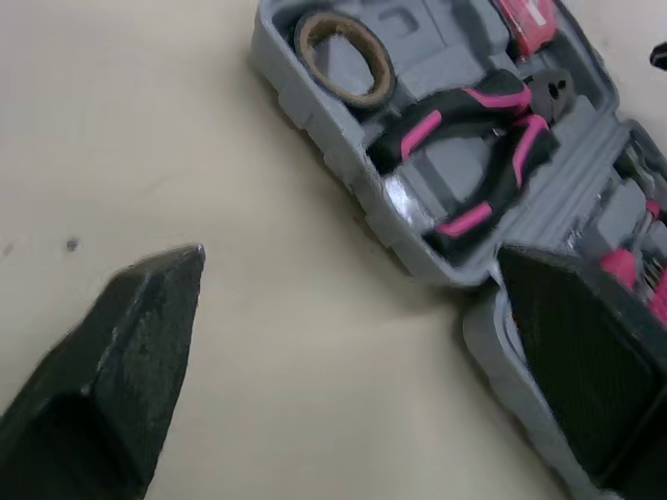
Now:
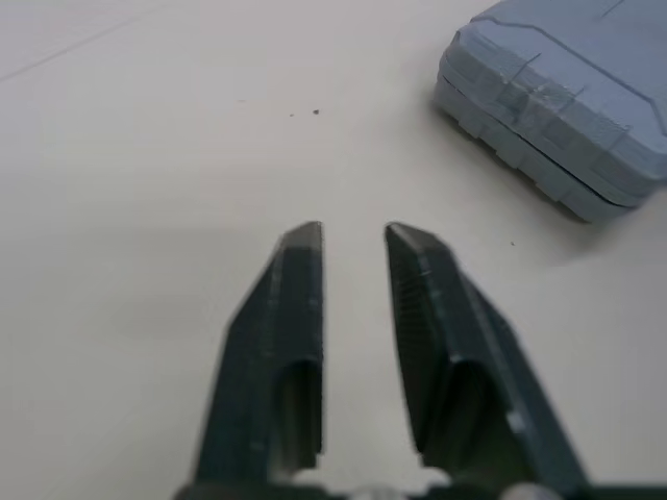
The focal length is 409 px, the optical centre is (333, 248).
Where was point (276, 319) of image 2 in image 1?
on the gripper
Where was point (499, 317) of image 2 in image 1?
on the gripper
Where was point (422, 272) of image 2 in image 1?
on the gripper
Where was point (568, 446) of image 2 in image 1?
on the gripper
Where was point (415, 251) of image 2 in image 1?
on the gripper
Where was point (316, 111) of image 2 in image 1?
out of view
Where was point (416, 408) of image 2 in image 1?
on the gripper
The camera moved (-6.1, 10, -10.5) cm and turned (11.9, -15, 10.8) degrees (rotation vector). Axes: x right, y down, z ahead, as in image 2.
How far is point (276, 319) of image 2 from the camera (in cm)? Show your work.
In image 1: it moves with the camera, so can't triangulate
Estimated depth ≈ 6.4 cm
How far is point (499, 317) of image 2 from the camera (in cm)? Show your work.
In image 1: it moves with the camera, so can't triangulate
Estimated depth ≈ 6.6 cm
